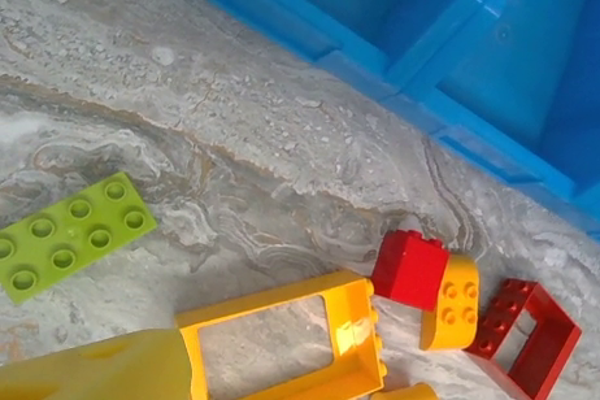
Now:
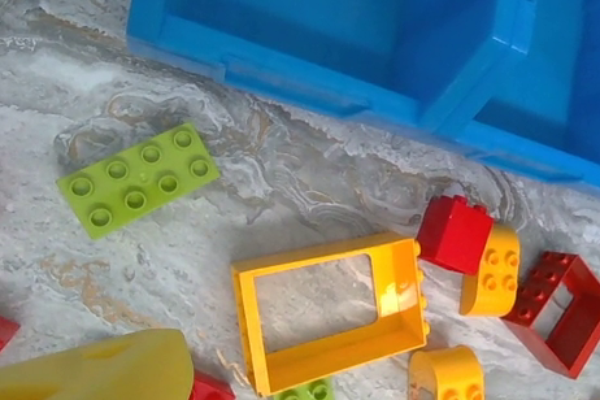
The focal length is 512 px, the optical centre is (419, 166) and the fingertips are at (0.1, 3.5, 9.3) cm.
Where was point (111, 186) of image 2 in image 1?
[35, 245]
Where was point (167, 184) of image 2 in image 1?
[99, 240]
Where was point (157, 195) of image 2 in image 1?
[88, 251]
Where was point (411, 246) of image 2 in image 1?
[364, 286]
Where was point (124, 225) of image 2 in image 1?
[53, 284]
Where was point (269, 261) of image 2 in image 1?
[217, 309]
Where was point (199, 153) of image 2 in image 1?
[133, 204]
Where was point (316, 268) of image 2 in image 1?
[266, 313]
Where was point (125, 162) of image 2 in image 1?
[50, 219]
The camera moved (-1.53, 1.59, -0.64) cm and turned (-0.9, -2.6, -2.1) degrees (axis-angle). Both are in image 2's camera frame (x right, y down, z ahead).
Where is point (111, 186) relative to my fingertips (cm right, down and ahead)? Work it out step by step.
Match in image 1: (35, 245)
Lens distortion: small
Without the rotation = (35, 245) rotated by (0.9, 2.6, 2.1) degrees = (68, 221)
Disparity in x = 68 − 111 = -43 px
Pixels from centre = 68 − 419 = -351 px
Depth = (focal length × move right − pixels from centre × move ahead) ÷ disparity = (512 × (-1.53) − (-351) × (-0.64)) ÷ (-43) = (-783.36 − 224.64) ÷ (-43) = -1008 ÷ (-43) = 23.4 cm
Right of the camera ≈ -14.2 cm
Down from the camera ≈ 0.9 cm
From the fingertips = (right, down, depth) − fingertips = (-14.2, 0.9, 23.4) − (0.1, 3.5, 9.3) = (-14.3, -2.6, 14.1) cm
Between the fingers? no
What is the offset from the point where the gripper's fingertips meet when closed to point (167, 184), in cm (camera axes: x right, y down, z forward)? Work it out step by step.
Match in image 1: (99, 240)
Lens distortion: small
Without the rotation = (99, 240) rotated by (0.9, 2.6, 2.1) degrees = (129, 219)
Disparity in x = 129 − 167 = -38 px
Pixels from centre = 129 − 419 = -290 px
Depth = (focal length × move right − pixels from centre × move ahead) ÷ disparity = (512 × (-1.53) − (-290) × (-0.64)) ÷ (-38) = (-783.36 − 185.6) ÷ (-38) = -968.96 ÷ (-38) = 25.5 cm
Right of the camera = (x − centre x) × depth ÷ focal length = (167 − 419) × 25.5 ÷ 512 = -12.6 cm
Down from the camera = (y − centre y) × depth ÷ focal length = (184 − 166) × 25.5 ÷ 512 = 0.9 cm
From the fingertips = (right, down, depth) − fingertips = (-12.6, 0.9, 25.5) − (0.1, 3.5, 9.3) = (-12.7, -2.6, 16.2) cm
Between the fingers? no
